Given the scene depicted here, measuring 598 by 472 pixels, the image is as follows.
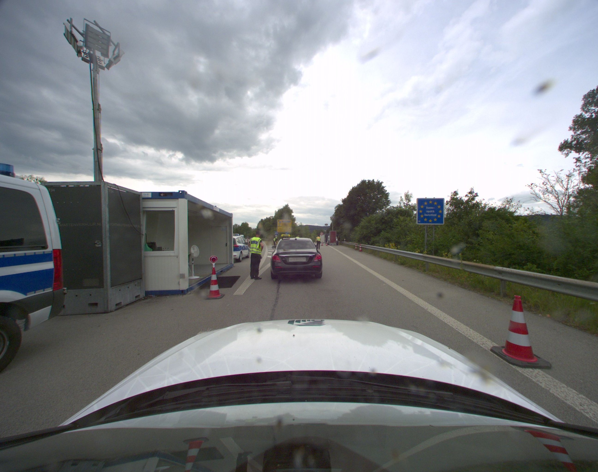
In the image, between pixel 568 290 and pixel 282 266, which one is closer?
pixel 568 290

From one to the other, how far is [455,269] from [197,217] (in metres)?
11.8

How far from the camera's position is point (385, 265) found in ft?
37.9

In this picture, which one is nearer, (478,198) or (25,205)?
(25,205)

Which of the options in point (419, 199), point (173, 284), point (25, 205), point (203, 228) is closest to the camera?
point (25, 205)

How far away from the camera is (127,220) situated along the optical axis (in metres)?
5.29

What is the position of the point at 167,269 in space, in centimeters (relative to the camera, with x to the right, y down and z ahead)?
(-367, 94, 608)

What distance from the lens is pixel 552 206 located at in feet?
30.4

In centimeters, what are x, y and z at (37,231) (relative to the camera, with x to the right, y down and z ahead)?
(-349, -4, 294)

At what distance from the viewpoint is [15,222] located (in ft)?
8.95

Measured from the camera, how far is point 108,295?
4.66 metres

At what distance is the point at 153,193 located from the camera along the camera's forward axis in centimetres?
600

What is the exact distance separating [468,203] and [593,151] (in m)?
5.36

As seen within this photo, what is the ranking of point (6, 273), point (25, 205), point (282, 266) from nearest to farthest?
point (6, 273) < point (25, 205) < point (282, 266)

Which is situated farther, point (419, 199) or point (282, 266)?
point (419, 199)

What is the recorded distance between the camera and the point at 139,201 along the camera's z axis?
5745 mm

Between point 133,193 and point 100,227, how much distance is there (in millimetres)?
1375

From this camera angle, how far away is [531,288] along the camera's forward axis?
5767mm

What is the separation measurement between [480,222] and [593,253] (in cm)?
653

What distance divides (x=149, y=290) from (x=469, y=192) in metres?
15.7

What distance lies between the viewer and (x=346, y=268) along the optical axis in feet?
34.9

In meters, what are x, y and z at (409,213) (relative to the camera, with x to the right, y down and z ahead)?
(11.06, -2.22, 23.25)

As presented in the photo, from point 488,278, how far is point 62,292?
31.2 ft
